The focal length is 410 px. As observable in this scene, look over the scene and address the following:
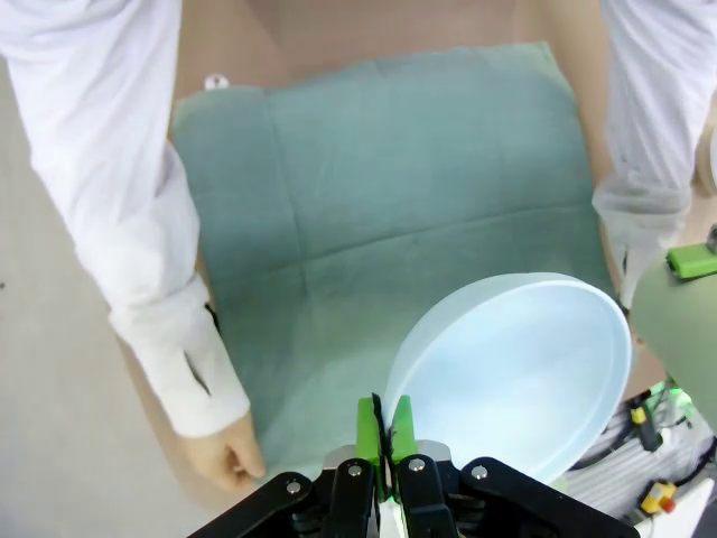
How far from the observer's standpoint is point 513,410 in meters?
0.18

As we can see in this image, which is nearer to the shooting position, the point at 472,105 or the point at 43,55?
the point at 43,55

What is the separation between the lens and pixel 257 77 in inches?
13.78

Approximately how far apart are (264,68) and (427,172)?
192 millimetres

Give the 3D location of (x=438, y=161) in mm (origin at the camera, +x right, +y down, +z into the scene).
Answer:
(89, -119, 402)

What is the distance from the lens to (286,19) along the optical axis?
1.126 feet

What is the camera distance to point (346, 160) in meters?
0.38

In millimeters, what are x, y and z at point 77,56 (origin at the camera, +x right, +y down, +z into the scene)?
(-152, -123, 165)

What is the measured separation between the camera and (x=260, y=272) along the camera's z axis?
387 millimetres

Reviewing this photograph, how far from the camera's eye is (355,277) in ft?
1.35

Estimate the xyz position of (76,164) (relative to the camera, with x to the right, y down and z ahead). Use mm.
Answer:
(-165, -68, 198)

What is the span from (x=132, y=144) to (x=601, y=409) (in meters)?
0.30

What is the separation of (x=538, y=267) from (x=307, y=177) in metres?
0.29

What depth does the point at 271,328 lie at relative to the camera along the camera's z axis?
0.40 meters

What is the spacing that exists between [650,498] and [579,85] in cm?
98.2

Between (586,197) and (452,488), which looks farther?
(586,197)

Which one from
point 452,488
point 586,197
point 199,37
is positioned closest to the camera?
point 452,488

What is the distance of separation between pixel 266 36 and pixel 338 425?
418mm

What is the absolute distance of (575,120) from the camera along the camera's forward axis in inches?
17.51

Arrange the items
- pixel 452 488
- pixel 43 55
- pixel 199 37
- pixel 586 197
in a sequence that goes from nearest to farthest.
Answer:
pixel 452 488 → pixel 43 55 → pixel 199 37 → pixel 586 197

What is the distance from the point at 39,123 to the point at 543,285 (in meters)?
0.28

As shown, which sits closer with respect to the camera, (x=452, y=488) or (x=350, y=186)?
(x=452, y=488)

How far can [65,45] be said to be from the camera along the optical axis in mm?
157
